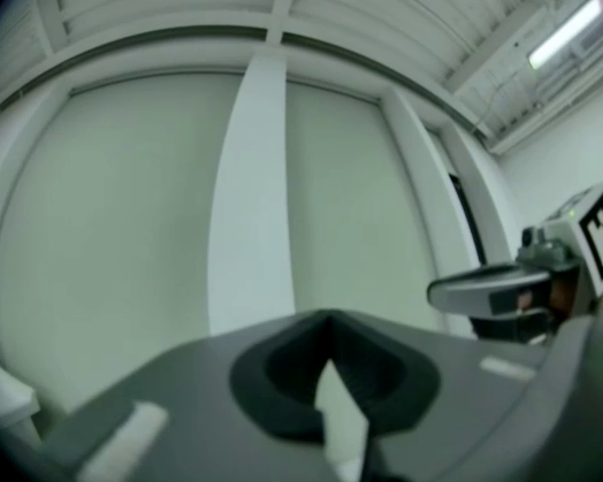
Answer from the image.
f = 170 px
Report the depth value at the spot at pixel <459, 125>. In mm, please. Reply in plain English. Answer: The camera is 1181 millimetres from the spot at pixel <459, 125>.
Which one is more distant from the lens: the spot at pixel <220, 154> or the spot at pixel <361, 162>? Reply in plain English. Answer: The spot at pixel <361, 162>, by depth.
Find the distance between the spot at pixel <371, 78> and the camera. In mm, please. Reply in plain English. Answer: Somewhere near 874 millimetres.
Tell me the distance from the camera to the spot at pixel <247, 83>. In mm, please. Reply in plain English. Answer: It's about 596 millimetres away.
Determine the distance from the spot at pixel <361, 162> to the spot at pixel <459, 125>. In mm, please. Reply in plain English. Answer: The distance is about 1663 millimetres.
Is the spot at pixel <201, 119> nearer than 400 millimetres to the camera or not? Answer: No
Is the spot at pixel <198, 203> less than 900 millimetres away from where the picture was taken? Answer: Yes
